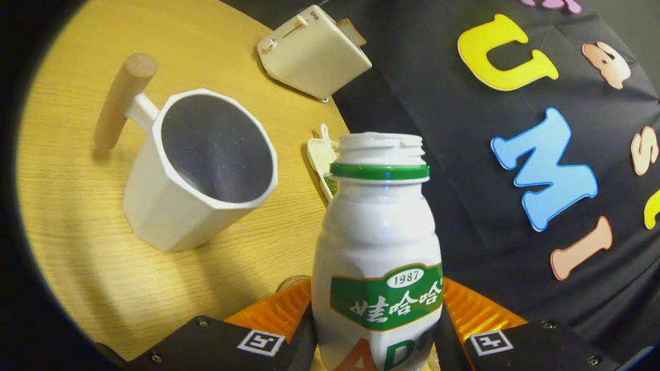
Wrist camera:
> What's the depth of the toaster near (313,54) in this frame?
45.2cm
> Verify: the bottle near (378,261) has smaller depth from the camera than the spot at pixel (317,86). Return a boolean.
True
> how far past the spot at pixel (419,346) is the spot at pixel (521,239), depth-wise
48.5cm
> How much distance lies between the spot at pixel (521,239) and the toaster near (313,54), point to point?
80.7cm
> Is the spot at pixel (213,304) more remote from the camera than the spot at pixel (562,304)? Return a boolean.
False
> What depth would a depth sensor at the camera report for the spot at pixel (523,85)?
54.5cm
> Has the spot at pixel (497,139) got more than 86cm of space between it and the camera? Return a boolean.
False
